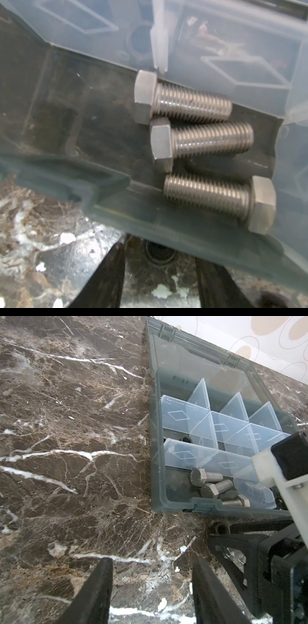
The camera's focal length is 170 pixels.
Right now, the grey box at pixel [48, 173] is 2.7 inches from the gripper tips.
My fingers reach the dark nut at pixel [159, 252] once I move 0.0 inches left, 0.3 inches down and 0.2 inches forward.
